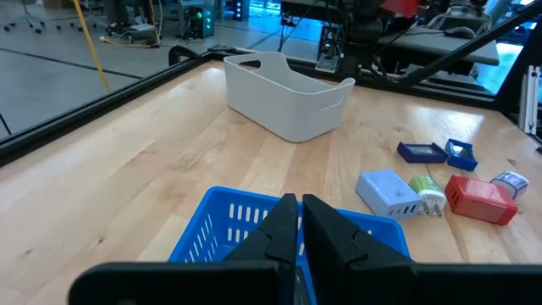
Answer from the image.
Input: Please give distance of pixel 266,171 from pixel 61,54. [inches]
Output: 164.9
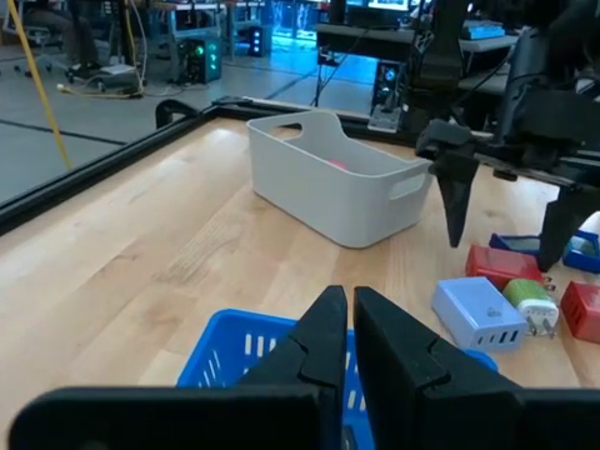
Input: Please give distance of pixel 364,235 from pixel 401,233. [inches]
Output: 2.8
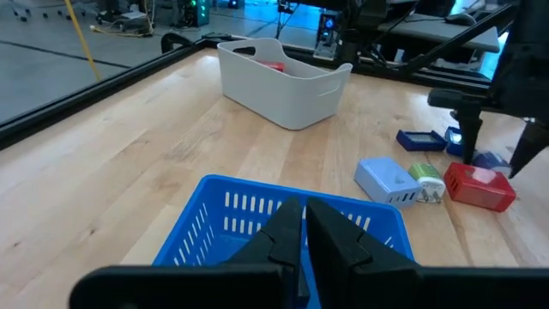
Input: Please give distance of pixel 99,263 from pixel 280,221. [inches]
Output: 8.1
